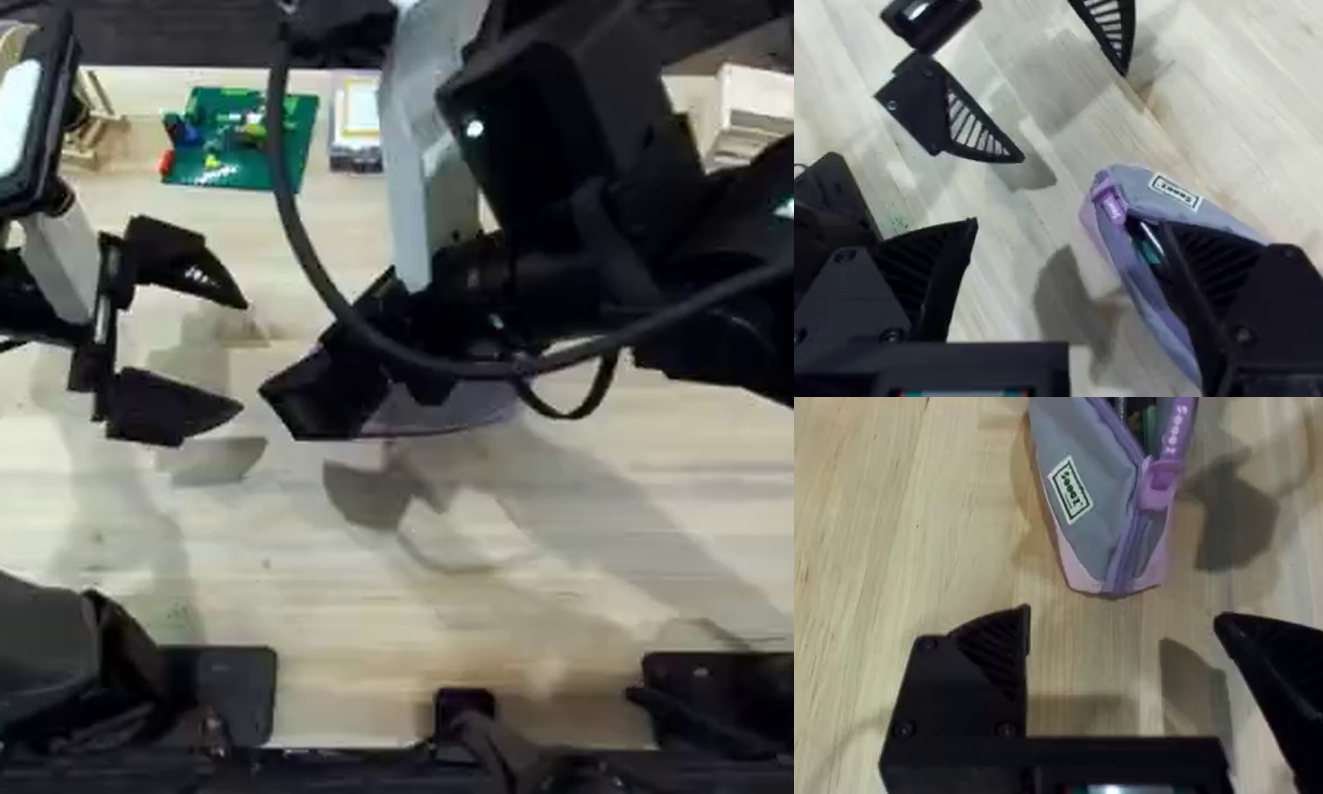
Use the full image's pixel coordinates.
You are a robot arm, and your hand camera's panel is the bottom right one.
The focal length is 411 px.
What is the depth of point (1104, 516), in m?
0.24
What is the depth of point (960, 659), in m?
0.14
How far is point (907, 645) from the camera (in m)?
0.28
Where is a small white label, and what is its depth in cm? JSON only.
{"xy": [1067, 487], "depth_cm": 25.9}
